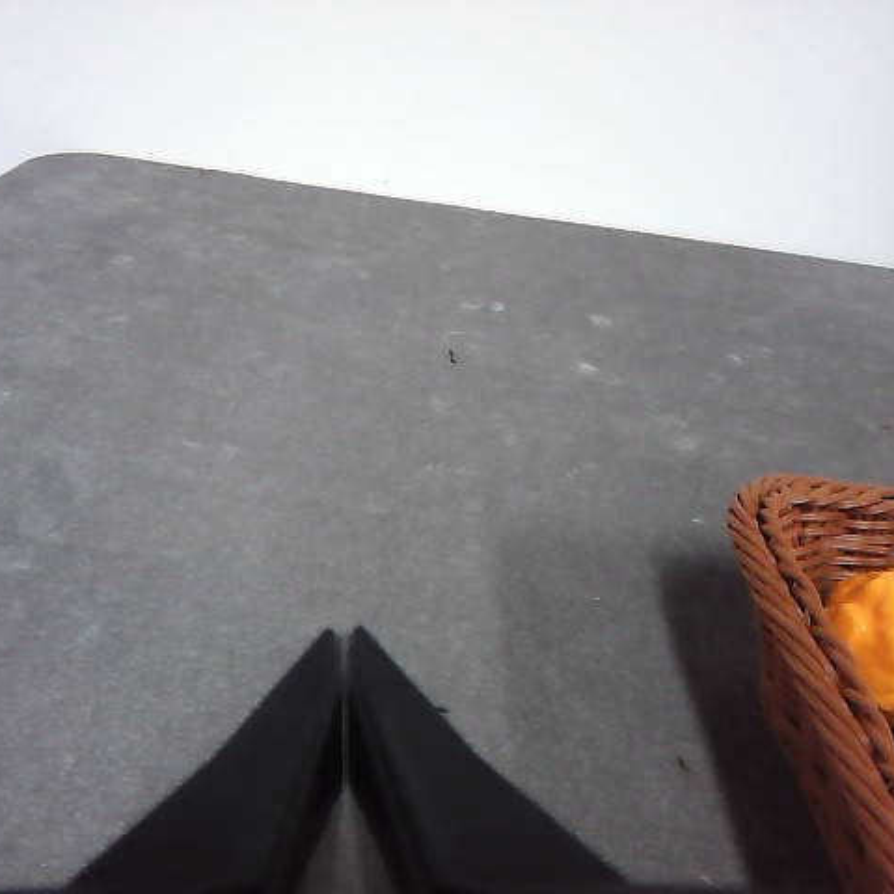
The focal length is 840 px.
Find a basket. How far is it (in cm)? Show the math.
Pixel: (805, 531)
Edge pixels: (827, 481), (827, 848)
Apparent size = 848 - 481 = 367 px
True size ≈ 11.5 cm
Depth = focal length × true size / apparent size = 840 × 11.5 / 367 = 26.3 cm
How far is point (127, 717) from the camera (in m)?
0.253
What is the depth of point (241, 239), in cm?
60.0
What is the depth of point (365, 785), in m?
0.098
